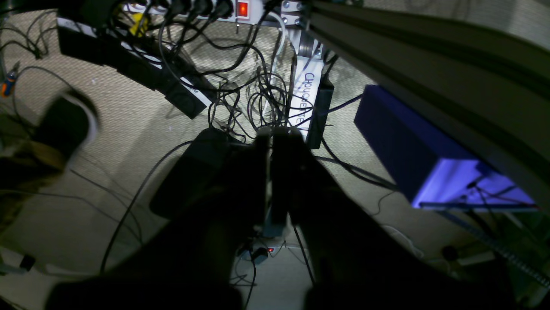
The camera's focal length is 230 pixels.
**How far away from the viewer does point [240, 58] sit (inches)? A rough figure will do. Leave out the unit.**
20

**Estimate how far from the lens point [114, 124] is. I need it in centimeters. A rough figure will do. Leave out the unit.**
58

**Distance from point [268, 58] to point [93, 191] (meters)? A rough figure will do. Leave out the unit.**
0.65

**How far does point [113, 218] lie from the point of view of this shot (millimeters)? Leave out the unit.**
766

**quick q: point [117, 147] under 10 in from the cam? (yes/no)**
no

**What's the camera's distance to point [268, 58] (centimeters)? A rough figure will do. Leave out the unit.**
51

